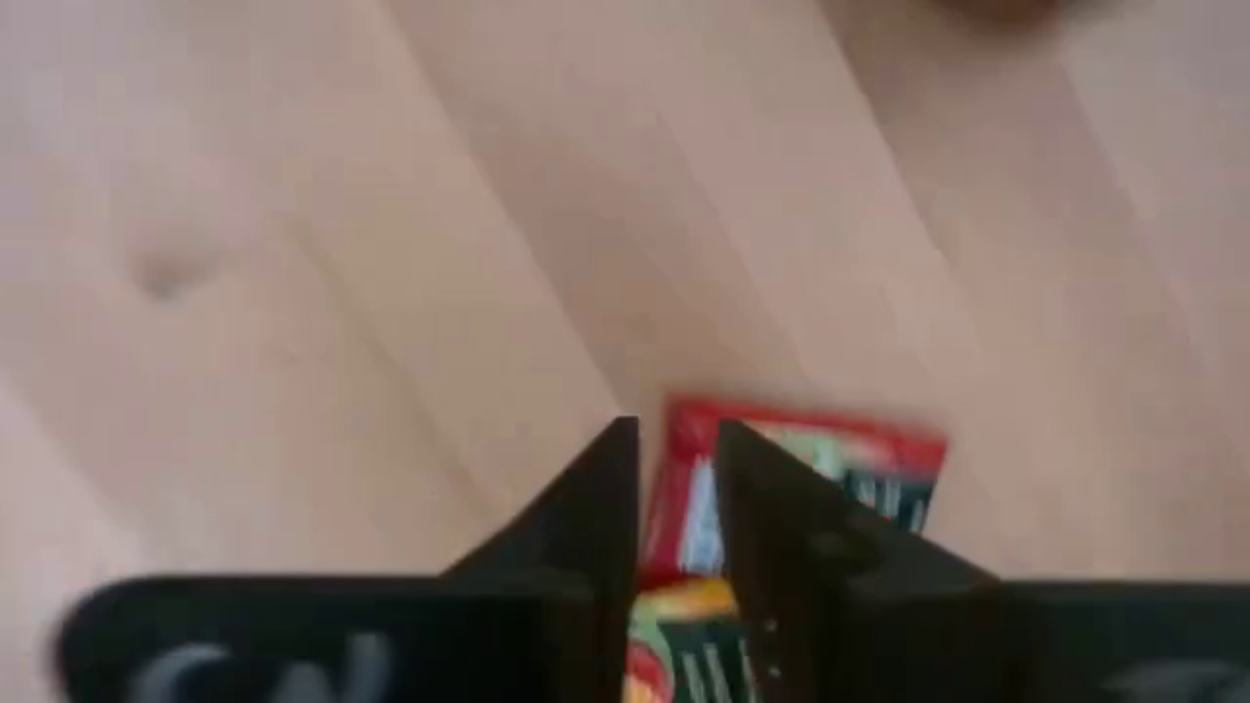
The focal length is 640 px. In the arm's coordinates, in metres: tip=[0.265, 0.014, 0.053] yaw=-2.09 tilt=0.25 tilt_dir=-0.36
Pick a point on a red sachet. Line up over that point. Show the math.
Red sachet: pixel (860, 454)
Spot straight below the gripper: (670, 392)
Error right in the image ≈ 0.052 m
Error up in the image ≈ -0.016 m
Image right, in the arm's axes = (cos(yaw), sin(yaw)) = (cos(-2.09), sin(-2.09)) = (-0.496, -0.868)
Image up, in the arm's axes = (-sin(yaw), cos(yaw)) = (0.868, -0.496)
Move = error right × image right + error up × image up = 0.052 × (-0.496, -0.868) + (-0.016) × (0.868, -0.496) = (-0.040, -0.037) m
New position = tip + move = (0.265, 0.014) + (-0.040, -0.037) = (0.225, -0.023) m
Length of the move = √((-0.040)² + (-0.037)²) = 0.054 m
Lined up before moving (within 0.02 m)? 0.054 ≥ 0.02, so no
